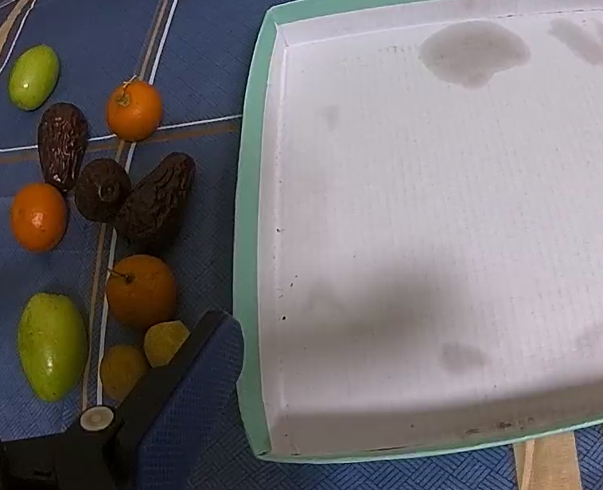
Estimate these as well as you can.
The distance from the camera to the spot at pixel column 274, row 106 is 10 inches.
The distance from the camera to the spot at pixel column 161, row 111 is 11 inches.
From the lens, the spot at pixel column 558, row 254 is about 7 inches away.
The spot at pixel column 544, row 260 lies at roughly 7 inches from the camera.
